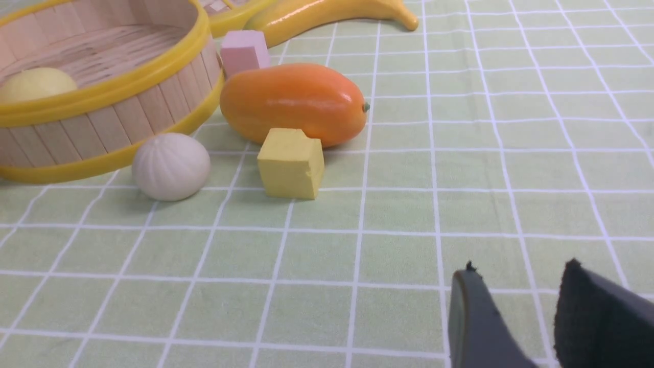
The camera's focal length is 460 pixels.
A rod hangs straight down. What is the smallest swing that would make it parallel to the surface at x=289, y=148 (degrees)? 89
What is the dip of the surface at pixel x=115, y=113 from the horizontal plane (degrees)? 87
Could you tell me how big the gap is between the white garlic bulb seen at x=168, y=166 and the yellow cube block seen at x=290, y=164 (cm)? 4.4
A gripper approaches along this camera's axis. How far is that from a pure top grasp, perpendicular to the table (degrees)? 47
